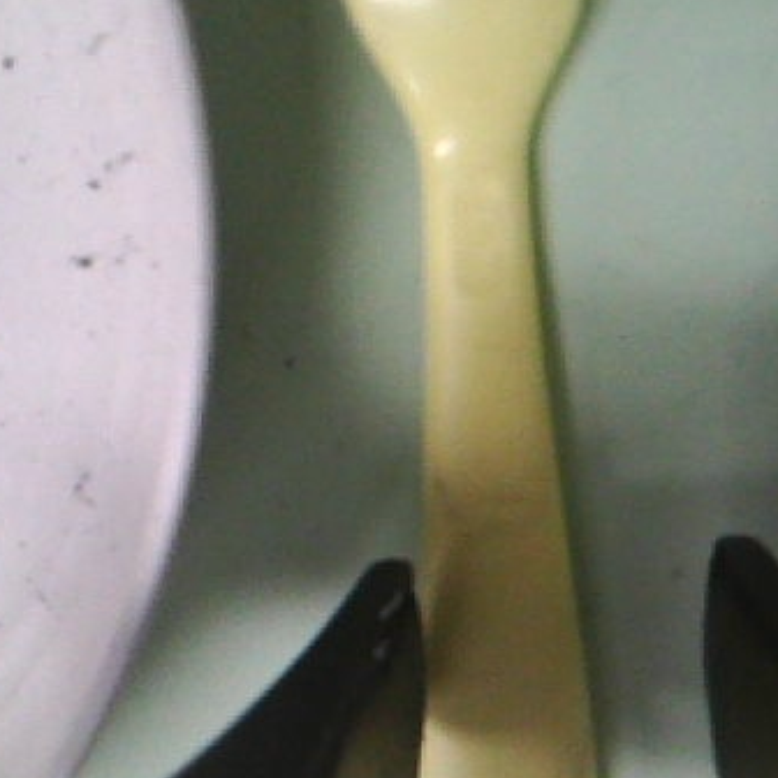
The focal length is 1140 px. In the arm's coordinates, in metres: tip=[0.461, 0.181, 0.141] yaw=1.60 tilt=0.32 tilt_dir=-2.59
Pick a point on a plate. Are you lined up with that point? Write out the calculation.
Plate: at (17, 218)
Where the gripper would land: (603, 589)
Gap right in the picture ≈ -0.066 m
Gap up in the picture ≈ 0.045 m
Picture right, in the arm's axes = (cos(yaw), sin(yaw)) = (cos(1.60), sin(1.60)) = (-0.029, 1.000)
Picture up, in the arm's axes = (-sin(yaw), cos(yaw)) = (-1.000, -0.029)
Move = gap right × picture right + gap up × picture up = -0.066 × (-0.029, 1.000) + 0.045 × (-1.000, -0.029) = (-0.043, -0.067) m
Target = tip + move = (0.461, 0.181) + (-0.043, -0.067) = (0.418, 0.114) m
Distance to move = √((-0.043)² + (-0.067)²) = 0.080 m
Lined up (within 0.02 m)? 0.080 ≥ 0.02, so no
